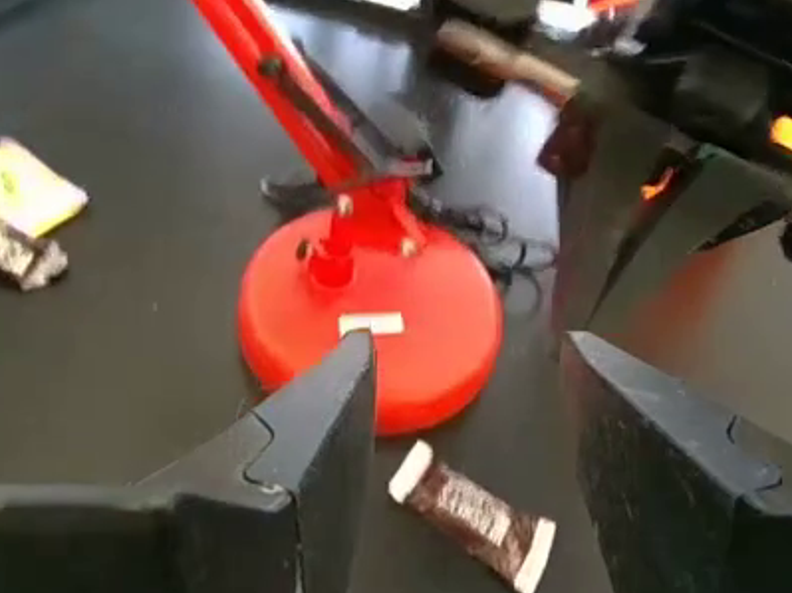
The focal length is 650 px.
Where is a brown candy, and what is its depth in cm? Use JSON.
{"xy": [473, 514], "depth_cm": 29.9}
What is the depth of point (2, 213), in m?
0.37
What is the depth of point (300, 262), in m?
0.36
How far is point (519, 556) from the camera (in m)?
0.29
